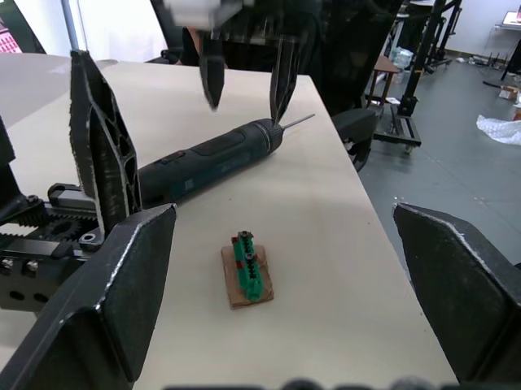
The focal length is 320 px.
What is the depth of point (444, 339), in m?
0.075
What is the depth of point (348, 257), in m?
0.229
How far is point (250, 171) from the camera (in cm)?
32.4
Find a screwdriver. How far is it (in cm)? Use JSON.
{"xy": [189, 170], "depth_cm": 25.9}
